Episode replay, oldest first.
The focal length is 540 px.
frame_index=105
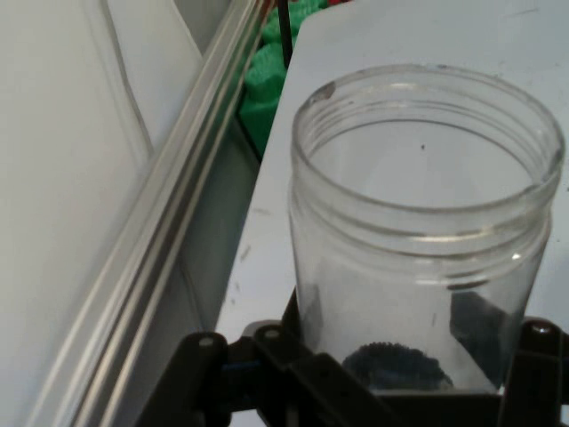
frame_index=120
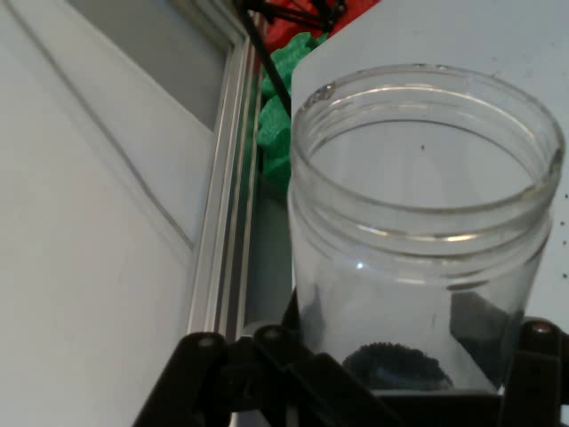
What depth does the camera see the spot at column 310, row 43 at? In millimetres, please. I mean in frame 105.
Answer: 768 millimetres.
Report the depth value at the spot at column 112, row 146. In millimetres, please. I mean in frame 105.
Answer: 703 millimetres.
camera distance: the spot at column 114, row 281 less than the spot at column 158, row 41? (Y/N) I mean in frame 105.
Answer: Y.
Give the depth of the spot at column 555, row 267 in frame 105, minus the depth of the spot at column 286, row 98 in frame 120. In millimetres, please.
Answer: -450 millimetres.
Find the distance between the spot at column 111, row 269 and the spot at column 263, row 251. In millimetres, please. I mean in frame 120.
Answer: 303 millimetres.
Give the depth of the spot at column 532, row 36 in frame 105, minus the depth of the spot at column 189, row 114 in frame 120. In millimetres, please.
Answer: -354 millimetres.
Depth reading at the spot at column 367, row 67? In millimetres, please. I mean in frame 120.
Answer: 688 millimetres.
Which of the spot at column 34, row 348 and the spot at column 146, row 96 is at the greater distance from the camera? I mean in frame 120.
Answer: The spot at column 146, row 96.
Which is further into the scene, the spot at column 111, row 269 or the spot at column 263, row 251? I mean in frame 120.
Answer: The spot at column 263, row 251.
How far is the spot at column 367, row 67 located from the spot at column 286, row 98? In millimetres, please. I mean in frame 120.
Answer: 174 millimetres.
